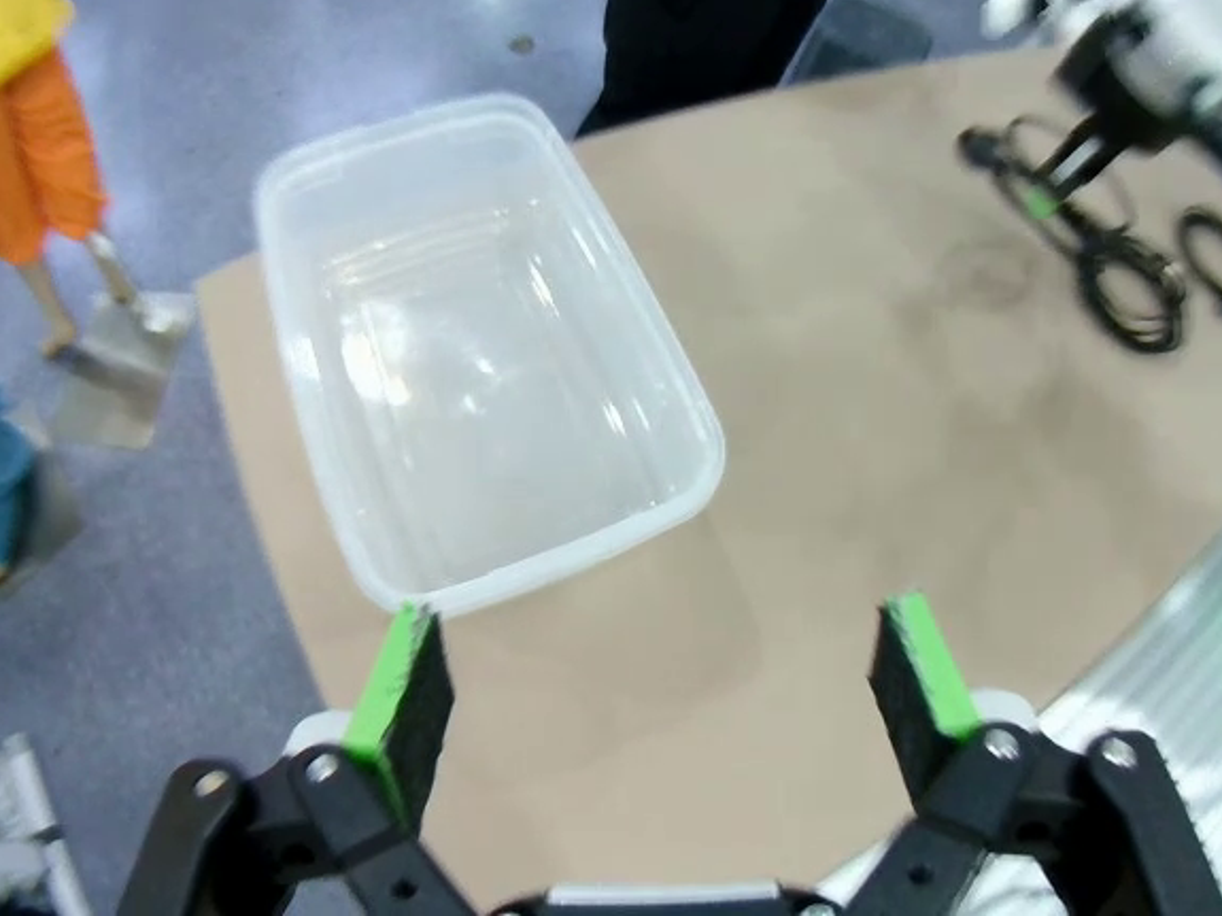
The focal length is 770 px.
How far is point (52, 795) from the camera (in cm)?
100.5
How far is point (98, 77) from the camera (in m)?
1.777
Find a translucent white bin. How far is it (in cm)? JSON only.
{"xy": [508, 426], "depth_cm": 51.4}
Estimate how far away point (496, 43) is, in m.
2.000
